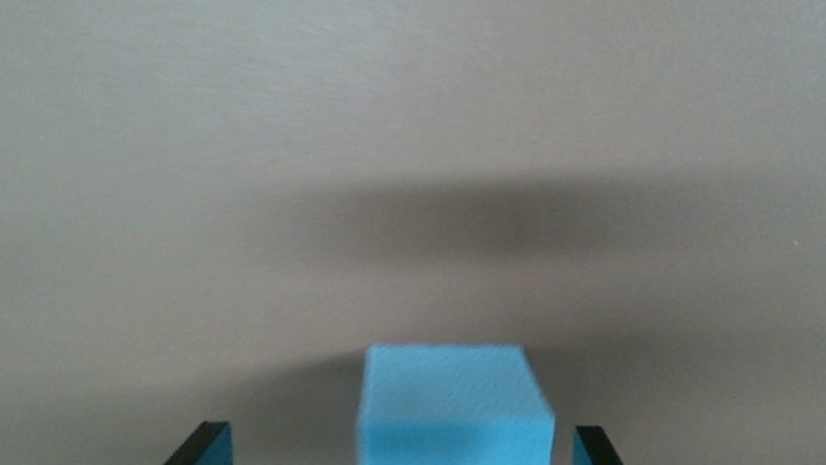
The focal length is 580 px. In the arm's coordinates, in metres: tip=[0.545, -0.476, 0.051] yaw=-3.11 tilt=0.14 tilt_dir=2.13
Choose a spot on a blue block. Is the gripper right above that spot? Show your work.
Blue block: at (450, 452)
Going straight down, the gripper lands at: (404, 436)
Error right in the picture ≈ 0.013 m
Error up in the picture ≈ -0.002 m
Picture right, in the arm's axes = (cos(yaw), sin(yaw)) = (cos(-3.11), sin(-3.11)) = (-1.000, -0.032)
Picture up, in the arm's axes = (-sin(yaw), cos(yaw)) = (0.032, -1.000)
Move = error right * picture right + error up * picture up = 0.013 * (-1.000, -0.032) + (-0.002) * (0.032, -1.000) = (-0.013, 0.002) m
New position = tip + move = (0.545, -0.476) + (-0.013, 0.002) = (0.532, -0.474) m
Distance to move = sqrt((-0.013)^2 + 0.002^2) = 0.013 m
Lined up (within 0.02 m)? 0.013 < 0.02, so yes
